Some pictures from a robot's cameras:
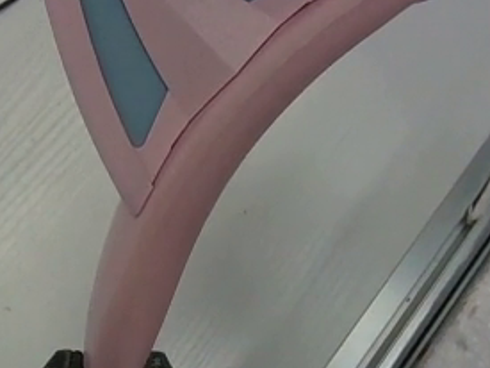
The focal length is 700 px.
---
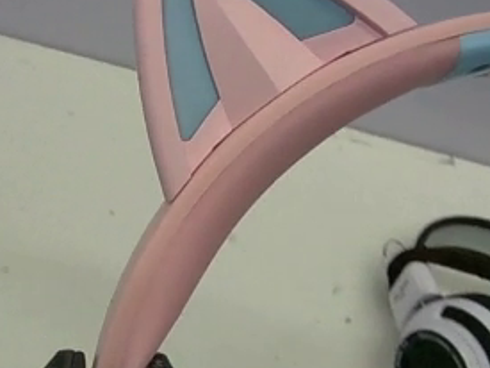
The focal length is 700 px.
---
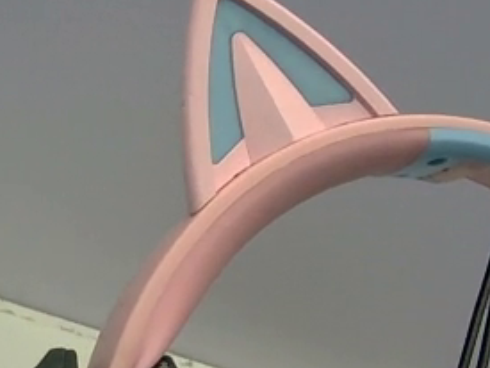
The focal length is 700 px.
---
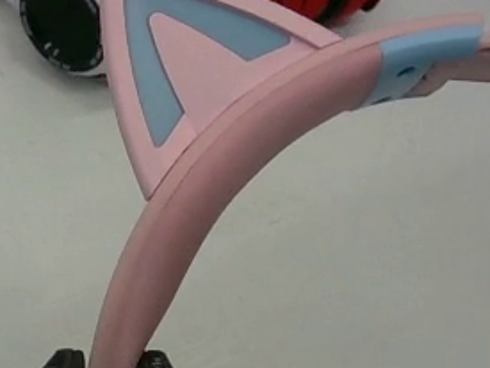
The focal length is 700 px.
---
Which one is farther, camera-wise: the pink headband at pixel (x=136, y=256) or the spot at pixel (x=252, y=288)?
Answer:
spot at pixel (x=252, y=288)
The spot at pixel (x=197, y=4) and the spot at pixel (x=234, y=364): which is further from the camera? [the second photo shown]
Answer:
spot at pixel (x=234, y=364)
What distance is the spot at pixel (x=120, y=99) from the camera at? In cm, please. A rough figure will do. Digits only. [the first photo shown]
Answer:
11
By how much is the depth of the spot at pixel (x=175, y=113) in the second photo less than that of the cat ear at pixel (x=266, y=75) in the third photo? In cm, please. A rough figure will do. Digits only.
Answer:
2
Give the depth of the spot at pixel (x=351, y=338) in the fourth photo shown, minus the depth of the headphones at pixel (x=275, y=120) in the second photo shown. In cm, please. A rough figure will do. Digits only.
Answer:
32
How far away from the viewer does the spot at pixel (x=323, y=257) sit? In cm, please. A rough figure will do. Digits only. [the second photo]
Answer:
57
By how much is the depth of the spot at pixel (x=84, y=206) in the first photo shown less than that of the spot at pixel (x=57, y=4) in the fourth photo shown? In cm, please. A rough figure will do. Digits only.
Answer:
9
